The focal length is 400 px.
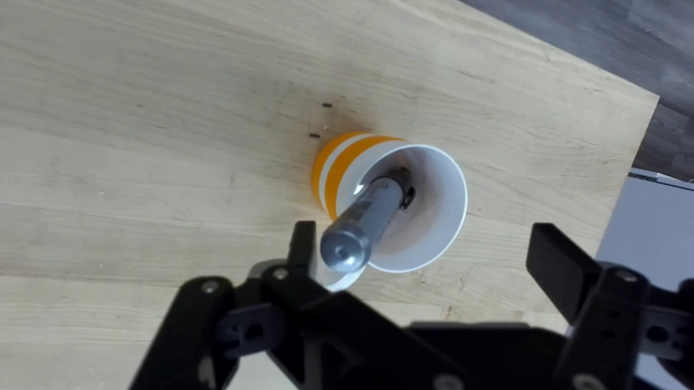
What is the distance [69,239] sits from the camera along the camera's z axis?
231 mm

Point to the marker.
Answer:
[370, 215]

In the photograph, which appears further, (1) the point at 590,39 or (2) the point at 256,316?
(1) the point at 590,39

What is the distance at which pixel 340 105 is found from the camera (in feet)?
0.880

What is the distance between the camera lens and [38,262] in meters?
0.228

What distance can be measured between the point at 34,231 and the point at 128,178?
57mm

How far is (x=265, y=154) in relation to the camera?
25.9cm

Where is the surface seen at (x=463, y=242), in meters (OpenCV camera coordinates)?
(0.097, 0.040, 0.339)

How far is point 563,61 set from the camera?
327 millimetres

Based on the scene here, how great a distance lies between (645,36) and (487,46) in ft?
5.595

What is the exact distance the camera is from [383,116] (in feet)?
0.923

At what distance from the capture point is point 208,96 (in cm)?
23.7

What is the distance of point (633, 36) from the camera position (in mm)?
1522

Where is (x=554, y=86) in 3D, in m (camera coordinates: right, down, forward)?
(0.170, -0.091, 0.330)

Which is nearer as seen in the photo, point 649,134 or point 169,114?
point 169,114

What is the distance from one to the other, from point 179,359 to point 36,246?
0.664 ft

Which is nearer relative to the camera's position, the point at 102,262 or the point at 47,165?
the point at 47,165

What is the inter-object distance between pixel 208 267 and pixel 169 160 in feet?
0.246
